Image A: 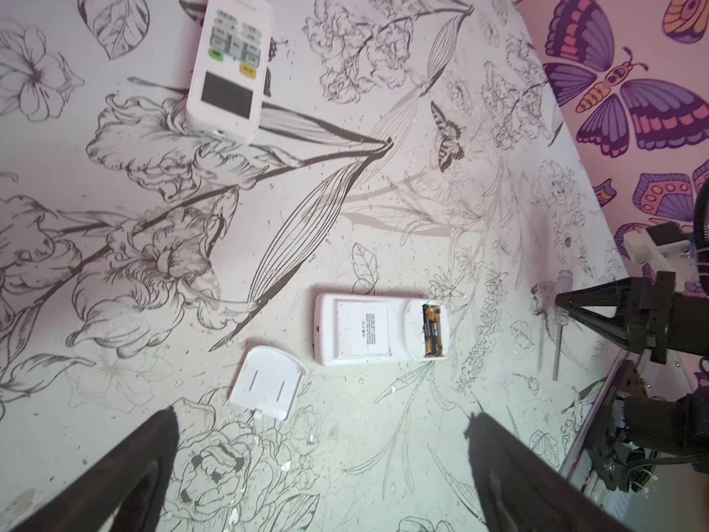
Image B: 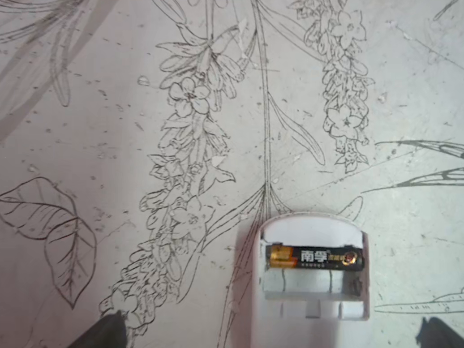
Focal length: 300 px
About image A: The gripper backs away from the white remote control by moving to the right.
